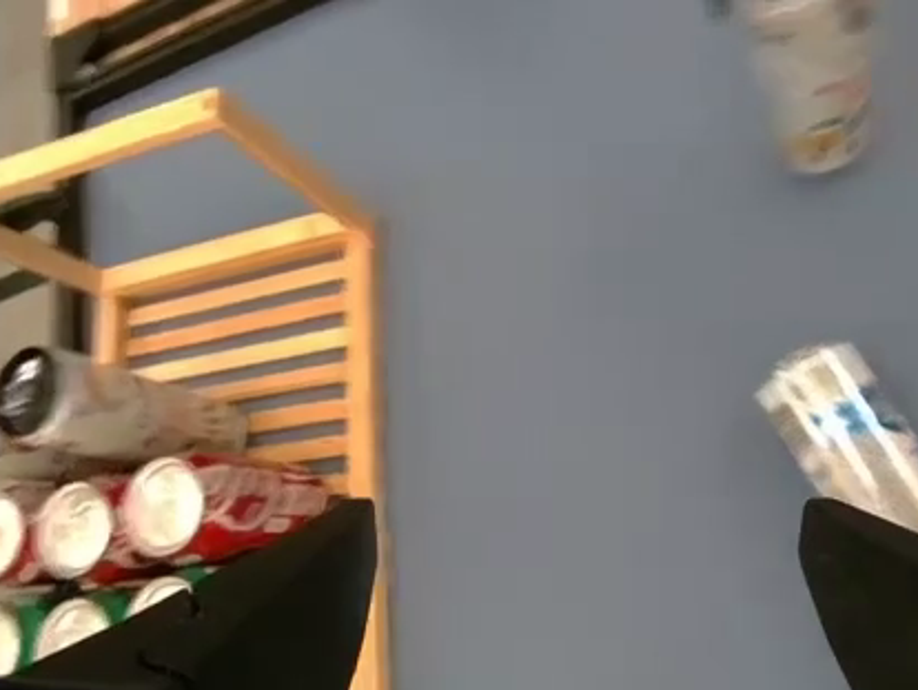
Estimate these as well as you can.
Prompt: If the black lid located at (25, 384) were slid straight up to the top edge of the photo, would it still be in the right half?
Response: no

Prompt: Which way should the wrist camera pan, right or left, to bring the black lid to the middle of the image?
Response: left

